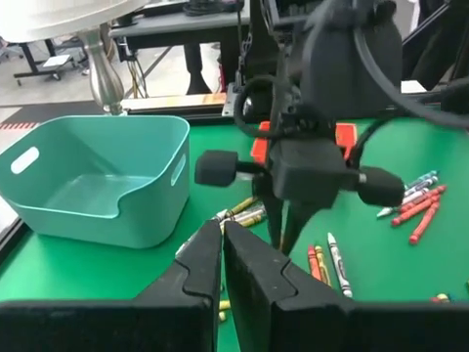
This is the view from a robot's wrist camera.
Aiming the tool tip at the yellow crayon at (318,247) without moving forward requires 0.143 m to the right and 0.158 m down.
For alignment with the orange-red crayon at (421,228), the direction of travel is right.
Measured along the approach axis, the fingertips are short of the yellow crayon at (318,247) by 0.242 m.
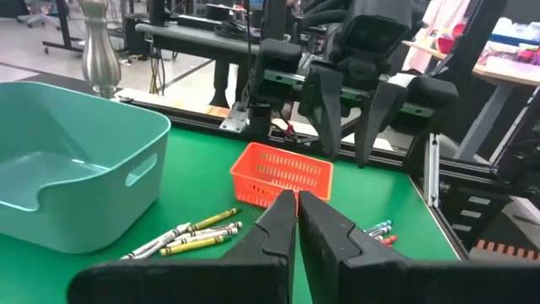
Aiming the tool tip at the yellow crayon at (211,220) without moving forward requires 0.097 m to the left and 0.162 m down.
Measured along the approach axis, the fingertips are short of the yellow crayon at (211,220) by 0.231 m.
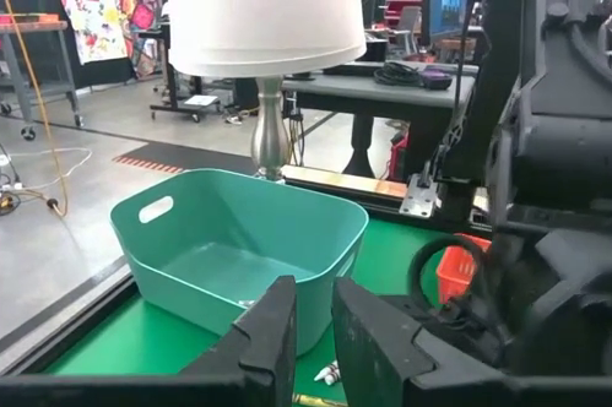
Measured along the approach axis, the fingertips are short of the yellow crayon at (313,402) by 0.191 m.
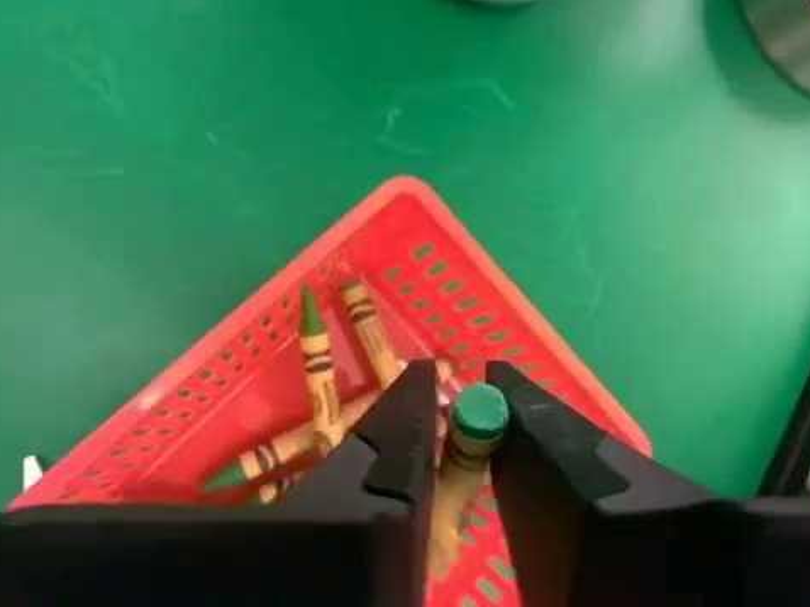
Measured along the approach axis, the fingertips are short of the orange basket at (221,419) by 0.060 m.
